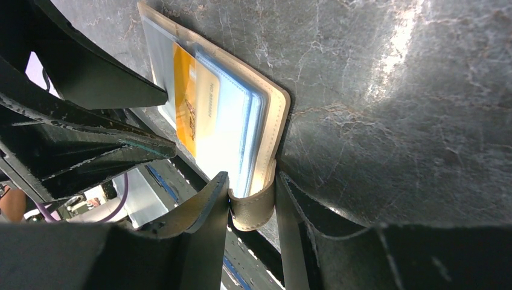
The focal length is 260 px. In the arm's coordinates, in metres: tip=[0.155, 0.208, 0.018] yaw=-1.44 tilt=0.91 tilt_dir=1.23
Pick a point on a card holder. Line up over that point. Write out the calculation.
Card holder: at (253, 208)
Going straight down, the gripper lands at: (262, 170)
Error right in the image ≈ 0.012 m (as if seen from straight overhead; perspective puts the point's pixel left of the landing spot)
Error up in the image ≈ -0.012 m
Image right, in the arm's axes = (cos(yaw), sin(yaw)) = (cos(-1.44), sin(-1.44)) = (0.130, -0.991)
Image up, in the arm's axes = (-sin(yaw), cos(yaw)) = (0.991, 0.130)
Move = error right * image right + error up * image up = 0.012 * (0.130, -0.991) + (-0.012) * (0.991, 0.130) = (-0.010, -0.013) m
New position = tip + move = (0.155, 0.208) + (-0.010, -0.013) = (0.145, 0.195) m
Length of the move = sqrt((-0.010)^2 + (-0.013)^2) = 0.016 m
Lined up to begin with (within 0.02 m)? 0.016 < 0.02, so yes
